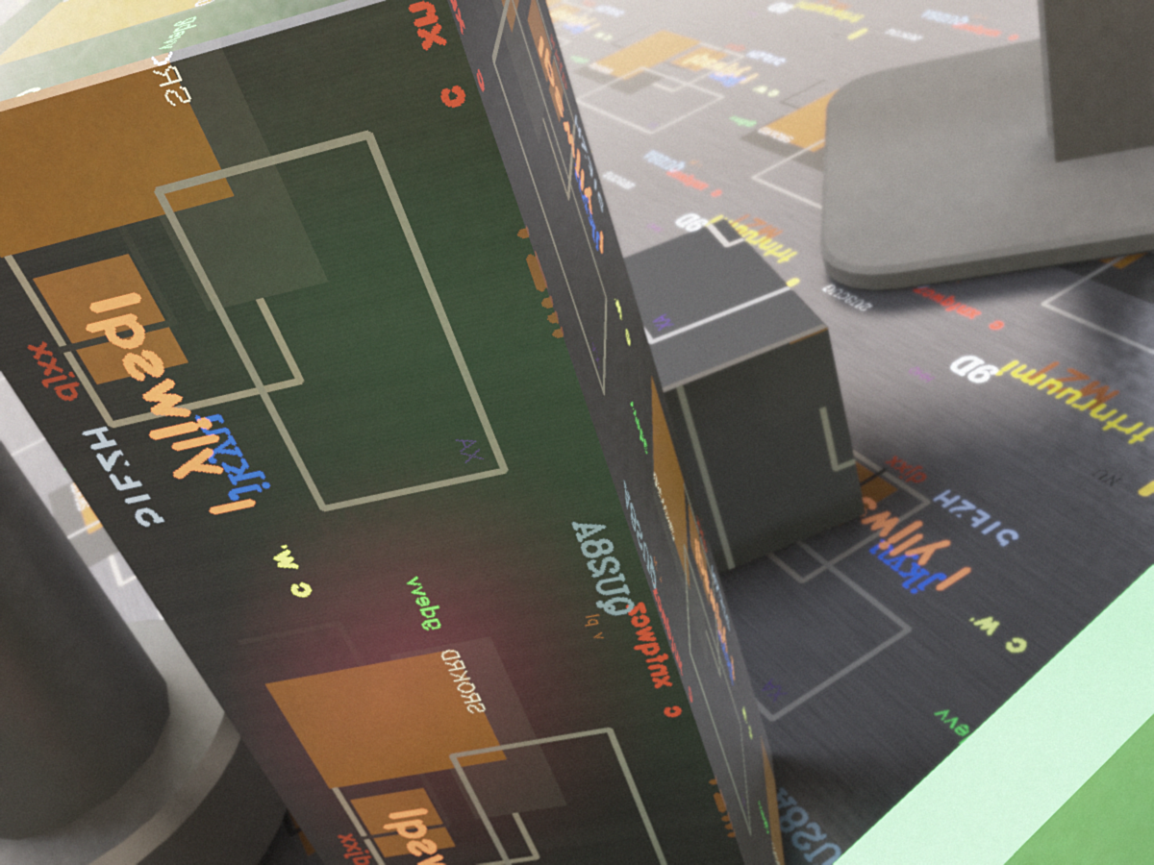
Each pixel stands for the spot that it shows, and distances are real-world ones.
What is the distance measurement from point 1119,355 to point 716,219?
183 mm

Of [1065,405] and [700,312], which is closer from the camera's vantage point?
[700,312]

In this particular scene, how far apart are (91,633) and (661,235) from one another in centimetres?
29.5

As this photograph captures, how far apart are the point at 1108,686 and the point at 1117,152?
35.5 centimetres

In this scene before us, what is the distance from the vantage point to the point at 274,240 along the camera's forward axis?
14.3 centimetres

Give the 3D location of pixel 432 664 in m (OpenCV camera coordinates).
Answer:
(-0.021, 0.033, 0.183)

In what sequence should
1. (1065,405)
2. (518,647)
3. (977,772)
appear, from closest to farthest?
(977,772)
(518,647)
(1065,405)

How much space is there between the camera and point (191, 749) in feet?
0.98

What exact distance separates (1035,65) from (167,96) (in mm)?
460

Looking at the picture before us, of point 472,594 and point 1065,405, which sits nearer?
point 472,594

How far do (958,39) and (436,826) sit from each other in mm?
490

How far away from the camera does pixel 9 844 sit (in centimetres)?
29.0

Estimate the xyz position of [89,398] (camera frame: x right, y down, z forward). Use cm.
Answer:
(-6.0, -0.4, 15.7)

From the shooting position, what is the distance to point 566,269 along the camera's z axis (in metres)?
0.16

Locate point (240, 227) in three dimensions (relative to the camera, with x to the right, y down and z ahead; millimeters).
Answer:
(-38, -23, 142)

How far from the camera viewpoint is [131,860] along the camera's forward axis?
279 mm

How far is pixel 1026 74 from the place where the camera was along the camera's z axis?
51.2 cm

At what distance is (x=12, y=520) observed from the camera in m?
0.27

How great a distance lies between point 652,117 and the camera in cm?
61.1

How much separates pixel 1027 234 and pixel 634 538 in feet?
0.97

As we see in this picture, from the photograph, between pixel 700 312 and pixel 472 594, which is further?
pixel 700 312

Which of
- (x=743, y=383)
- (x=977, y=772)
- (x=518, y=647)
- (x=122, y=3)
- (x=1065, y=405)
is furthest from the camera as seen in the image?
(x=1065, y=405)

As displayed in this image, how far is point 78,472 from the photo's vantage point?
0.538ft
